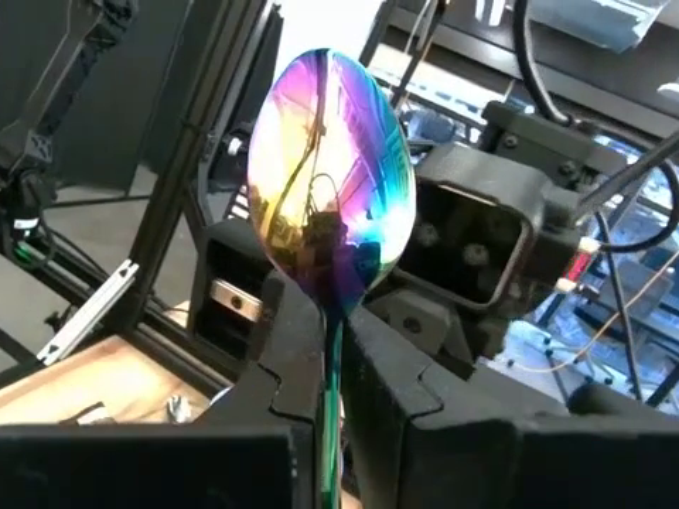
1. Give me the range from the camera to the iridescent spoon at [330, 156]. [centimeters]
9 cm
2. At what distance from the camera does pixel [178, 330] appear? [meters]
0.64 m
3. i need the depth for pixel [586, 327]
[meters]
4.61 m
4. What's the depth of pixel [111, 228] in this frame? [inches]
111 in
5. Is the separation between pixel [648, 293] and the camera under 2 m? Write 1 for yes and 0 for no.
0
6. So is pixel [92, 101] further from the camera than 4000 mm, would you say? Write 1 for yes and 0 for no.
0
